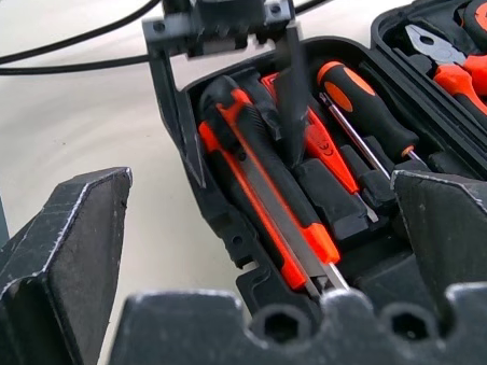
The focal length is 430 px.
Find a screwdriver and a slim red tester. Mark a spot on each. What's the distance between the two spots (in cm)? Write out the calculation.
Screwdriver: pixel (368, 123), depth: about 25.3 cm
Slim red tester: pixel (320, 144), depth: about 24.5 cm
Gap across the image: about 3.3 cm
Depth gap = 25.3 - 24.5 = 0.8 cm
Distance = sqrt(gap across the image^2 + depth gap^2) = sqrt(3.3^2 + 0.8^2) = 3.4 cm
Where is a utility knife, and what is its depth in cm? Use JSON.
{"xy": [265, 188], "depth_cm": 22.9}
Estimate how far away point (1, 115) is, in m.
0.322
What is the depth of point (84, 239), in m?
0.070
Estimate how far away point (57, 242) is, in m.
0.062
